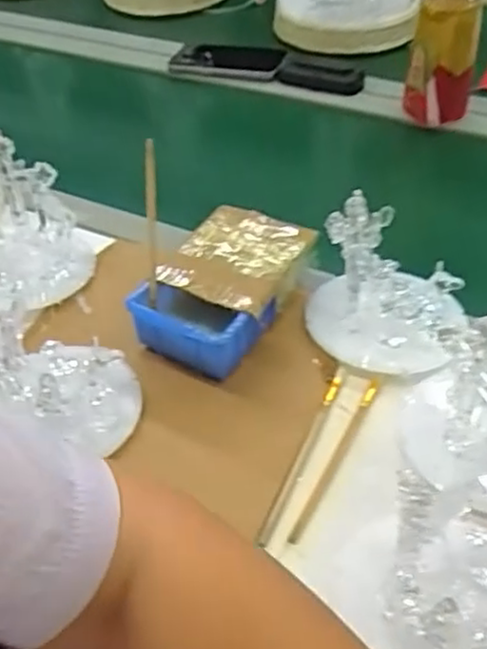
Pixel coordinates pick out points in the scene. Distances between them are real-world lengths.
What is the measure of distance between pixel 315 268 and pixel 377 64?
485 millimetres

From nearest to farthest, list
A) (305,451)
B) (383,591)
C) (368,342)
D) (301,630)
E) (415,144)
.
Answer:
1. (301,630)
2. (383,591)
3. (305,451)
4. (368,342)
5. (415,144)

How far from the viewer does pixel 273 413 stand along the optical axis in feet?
1.790

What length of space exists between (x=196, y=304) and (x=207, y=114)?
50.4 centimetres

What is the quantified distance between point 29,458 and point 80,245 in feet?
1.556

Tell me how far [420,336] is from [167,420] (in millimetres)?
212

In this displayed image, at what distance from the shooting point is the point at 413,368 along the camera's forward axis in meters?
0.575

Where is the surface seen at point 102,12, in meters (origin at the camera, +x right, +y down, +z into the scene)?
(-0.248, -0.544, 1.243)

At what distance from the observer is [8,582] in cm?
24.6

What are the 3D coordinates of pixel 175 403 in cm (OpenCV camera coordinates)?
(-5.5, 6.3, 57.1)

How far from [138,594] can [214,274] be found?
0.370 metres

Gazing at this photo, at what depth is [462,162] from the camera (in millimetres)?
860

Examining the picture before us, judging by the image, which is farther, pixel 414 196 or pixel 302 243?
pixel 414 196

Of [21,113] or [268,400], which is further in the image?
[21,113]

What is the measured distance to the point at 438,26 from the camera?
2.569 feet

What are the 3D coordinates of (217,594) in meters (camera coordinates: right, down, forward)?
(-0.010, 0.102, 0.270)

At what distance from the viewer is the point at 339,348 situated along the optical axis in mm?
598

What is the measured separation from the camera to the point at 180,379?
0.591 metres

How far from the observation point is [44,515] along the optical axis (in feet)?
0.833

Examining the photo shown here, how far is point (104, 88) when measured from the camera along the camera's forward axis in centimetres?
108.5

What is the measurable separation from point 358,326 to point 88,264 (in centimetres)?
26.5

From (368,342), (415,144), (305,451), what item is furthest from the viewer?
(415,144)
